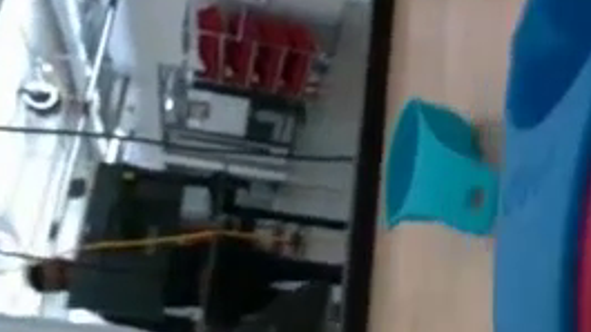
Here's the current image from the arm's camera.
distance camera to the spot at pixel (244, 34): 4.71 meters
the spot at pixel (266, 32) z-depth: 4.72 meters
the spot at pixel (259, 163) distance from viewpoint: 4.61 meters
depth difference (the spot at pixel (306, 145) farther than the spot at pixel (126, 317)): 1.78 meters
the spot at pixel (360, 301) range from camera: 0.55 meters
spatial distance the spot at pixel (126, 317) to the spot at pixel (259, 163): 1.88 meters
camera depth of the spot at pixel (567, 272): 0.09 meters
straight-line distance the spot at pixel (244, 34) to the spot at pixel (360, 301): 4.28 meters
